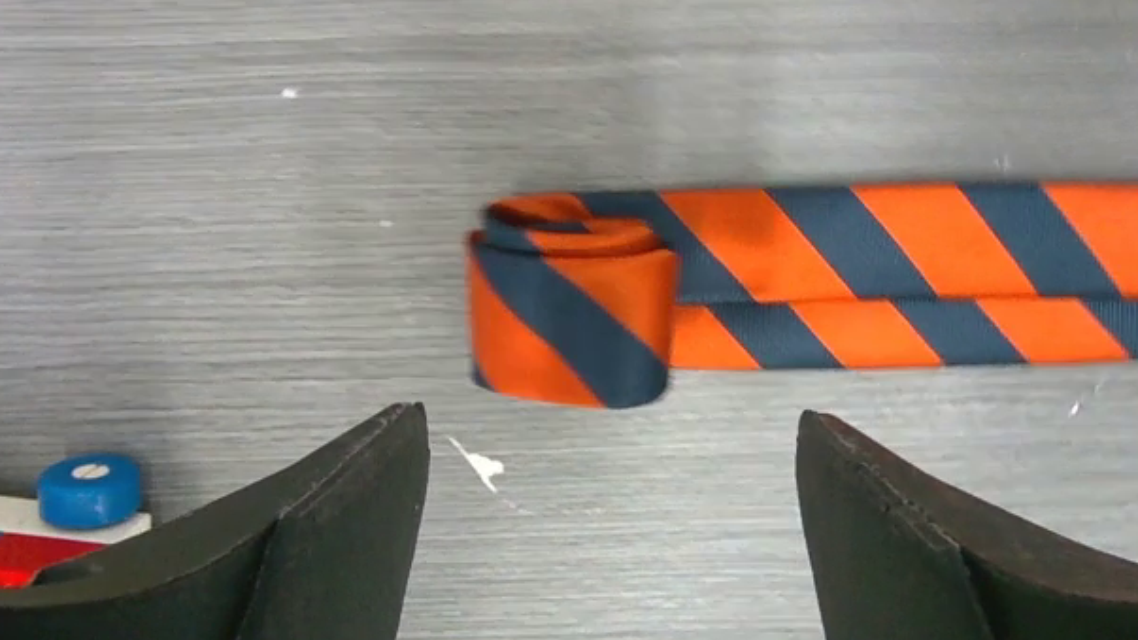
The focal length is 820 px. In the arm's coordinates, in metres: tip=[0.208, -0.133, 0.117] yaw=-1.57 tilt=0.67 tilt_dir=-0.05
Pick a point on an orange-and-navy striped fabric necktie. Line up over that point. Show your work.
Orange-and-navy striped fabric necktie: pixel (631, 286)
Spot straight below the gripper: (602, 353)
Gap right in the image ≈ 0.007 m
Gap up in the image ≈ 0.018 m
Image right, in the arm's axes = (cos(yaw), sin(yaw)) = (cos(-1.57), sin(-1.57)) = (0.001, -1.000)
Image up, in the arm's axes = (-sin(yaw), cos(yaw)) = (1.000, 0.001)
Move = gap right × image right + gap up × image up = 0.007 × (0.001, -1.000) + 0.018 × (1.000, 0.001) = (0.018, -0.007) m
New position = tip + move = (0.208, -0.133) + (0.018, -0.007) = (0.226, -0.140) m
Length of the move = √(0.018² + (-0.007)²) = 0.019 m
Lined up before moving (within 0.02 m)? 0.019 < 0.02, so yes
